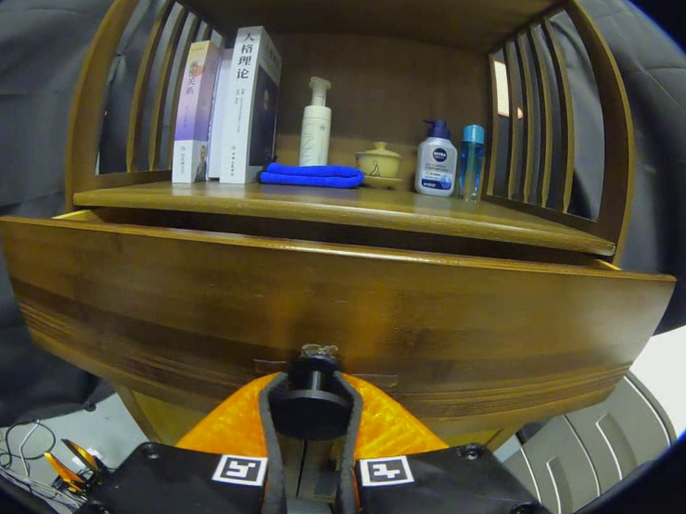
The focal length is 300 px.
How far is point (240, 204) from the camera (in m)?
0.211
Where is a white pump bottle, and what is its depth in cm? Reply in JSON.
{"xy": [316, 114], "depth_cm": 40.3}
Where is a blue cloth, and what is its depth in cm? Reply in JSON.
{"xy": [324, 177], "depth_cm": 37.7}
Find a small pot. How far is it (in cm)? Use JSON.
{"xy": [378, 160], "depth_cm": 42.3}
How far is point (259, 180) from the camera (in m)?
0.384
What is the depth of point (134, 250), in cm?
13.5
